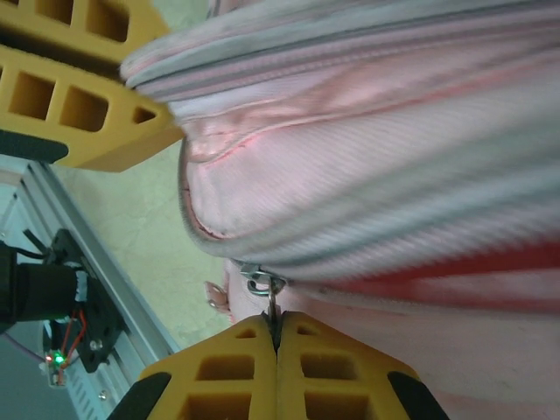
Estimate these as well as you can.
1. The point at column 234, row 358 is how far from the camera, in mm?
Close to 72 millimeters.
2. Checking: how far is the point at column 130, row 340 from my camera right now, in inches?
13.6 inches or so.
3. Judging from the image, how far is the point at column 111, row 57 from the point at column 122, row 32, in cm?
About 0.9 centimeters, straight-line.
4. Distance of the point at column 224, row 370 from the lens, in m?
It's 0.073 meters away.
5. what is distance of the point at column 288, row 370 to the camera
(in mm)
I'd estimate 64 millimeters.
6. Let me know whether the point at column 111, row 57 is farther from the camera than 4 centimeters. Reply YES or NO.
YES
